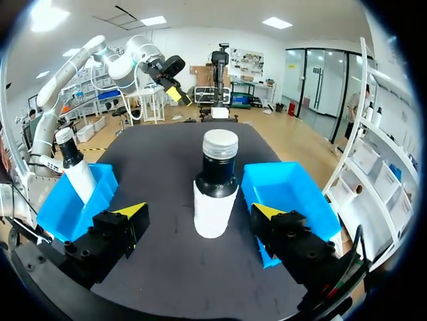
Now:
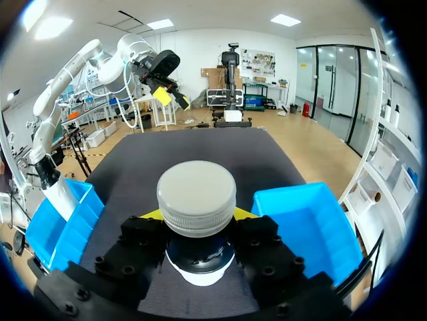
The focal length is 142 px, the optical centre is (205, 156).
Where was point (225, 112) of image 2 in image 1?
[212, 108]
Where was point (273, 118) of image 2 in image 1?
[258, 115]
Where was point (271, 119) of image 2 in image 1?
[256, 117]
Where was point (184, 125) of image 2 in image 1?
[172, 121]
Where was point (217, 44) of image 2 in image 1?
[208, 43]
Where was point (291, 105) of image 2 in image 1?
[277, 104]
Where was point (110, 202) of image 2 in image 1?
[122, 183]
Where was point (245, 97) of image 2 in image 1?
[232, 95]
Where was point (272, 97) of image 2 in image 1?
[258, 96]
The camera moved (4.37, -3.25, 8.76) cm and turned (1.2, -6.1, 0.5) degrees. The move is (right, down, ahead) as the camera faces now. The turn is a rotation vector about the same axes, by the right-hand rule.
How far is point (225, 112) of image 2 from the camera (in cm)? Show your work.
Match in image 1: (212, 108)
Lens distortion: small
With the camera's turn undone = (212, 108) rotated by (-1.2, 6.1, -0.5) degrees = (227, 111)
Shift in x = 227 − 225 = 2 px, too small to triangulate
Depth by eye ≈ 241.9 cm
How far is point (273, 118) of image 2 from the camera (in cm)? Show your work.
Match in image 1: (258, 115)
Lens distortion: too large to triangulate
Depth by eye ≈ 310.1 cm
